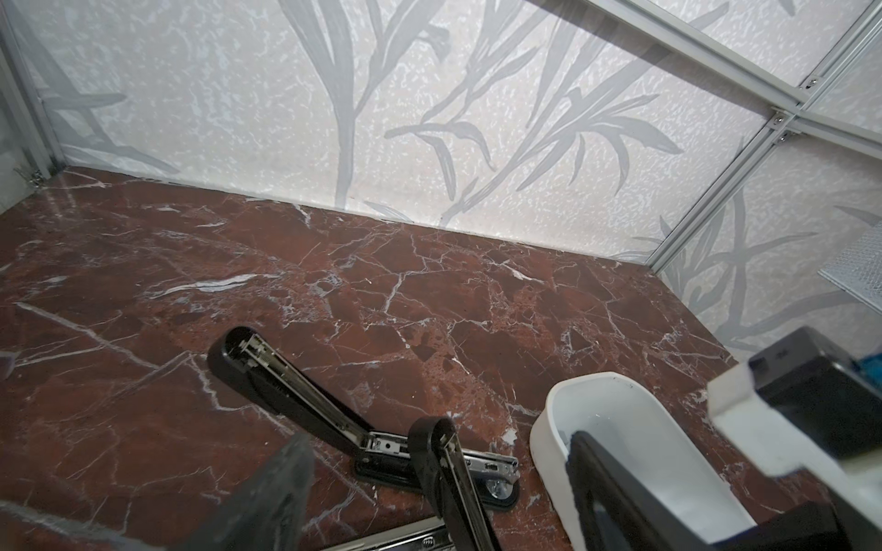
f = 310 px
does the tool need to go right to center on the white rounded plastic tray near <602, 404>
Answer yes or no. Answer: yes
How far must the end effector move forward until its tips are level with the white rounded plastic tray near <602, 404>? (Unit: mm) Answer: 213 mm
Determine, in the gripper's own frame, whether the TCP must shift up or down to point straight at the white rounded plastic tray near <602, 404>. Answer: down
